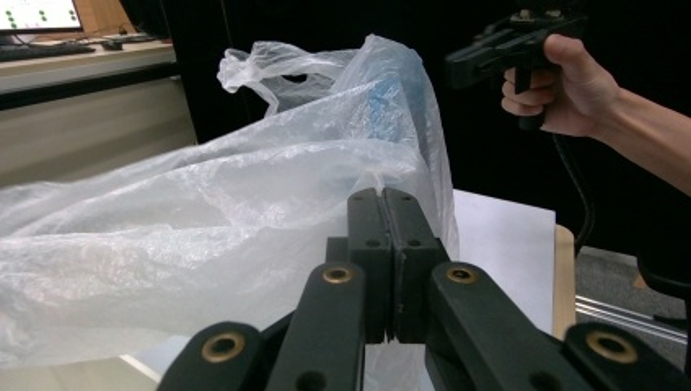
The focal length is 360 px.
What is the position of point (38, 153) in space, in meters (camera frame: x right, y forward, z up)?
(-1.140, 1.301, 0.155)

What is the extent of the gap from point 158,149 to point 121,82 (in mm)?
708

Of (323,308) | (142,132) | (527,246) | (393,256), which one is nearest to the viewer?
(323,308)

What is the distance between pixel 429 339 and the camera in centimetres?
7.6

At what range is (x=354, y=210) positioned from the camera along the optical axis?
0.317ft

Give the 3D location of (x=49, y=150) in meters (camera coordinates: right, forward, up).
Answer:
(-1.125, 1.332, 0.171)

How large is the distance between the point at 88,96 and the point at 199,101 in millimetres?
452

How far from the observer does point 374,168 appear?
0.439 ft

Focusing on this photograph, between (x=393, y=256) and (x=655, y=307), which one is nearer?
(x=393, y=256)

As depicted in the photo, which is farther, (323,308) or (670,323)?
(670,323)

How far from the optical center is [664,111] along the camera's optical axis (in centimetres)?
34.1

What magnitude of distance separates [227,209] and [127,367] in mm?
164

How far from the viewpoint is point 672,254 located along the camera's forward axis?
40.3 centimetres

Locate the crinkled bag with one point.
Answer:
[202,228]

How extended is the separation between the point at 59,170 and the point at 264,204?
1642 millimetres

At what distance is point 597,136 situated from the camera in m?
0.364

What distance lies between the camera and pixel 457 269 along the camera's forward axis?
0.072 meters

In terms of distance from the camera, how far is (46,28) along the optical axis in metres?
1.430
